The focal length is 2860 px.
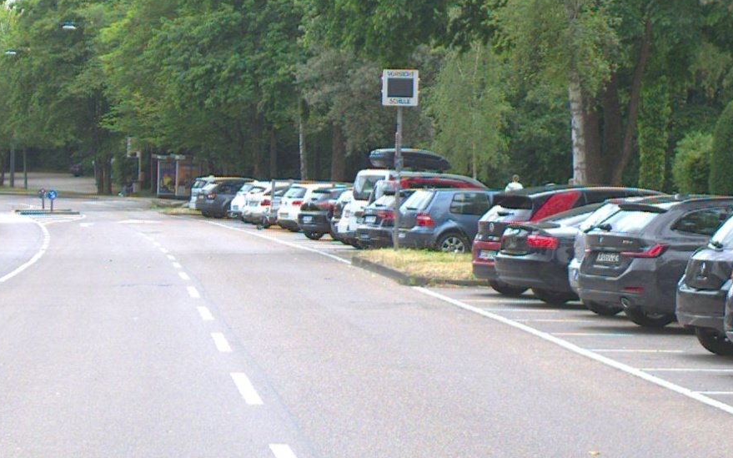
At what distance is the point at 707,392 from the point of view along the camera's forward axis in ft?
72.3

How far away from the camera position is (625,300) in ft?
100

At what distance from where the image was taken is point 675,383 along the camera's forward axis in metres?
22.9

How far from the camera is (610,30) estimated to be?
47462mm

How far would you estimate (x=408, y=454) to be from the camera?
650 inches
